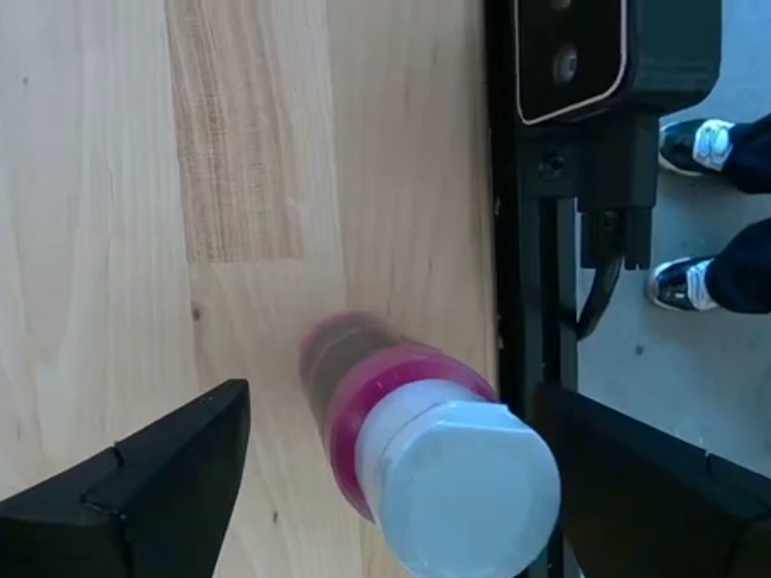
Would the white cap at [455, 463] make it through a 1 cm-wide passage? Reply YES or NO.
NO
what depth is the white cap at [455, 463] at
It's roughly 7.7 cm from the lens.
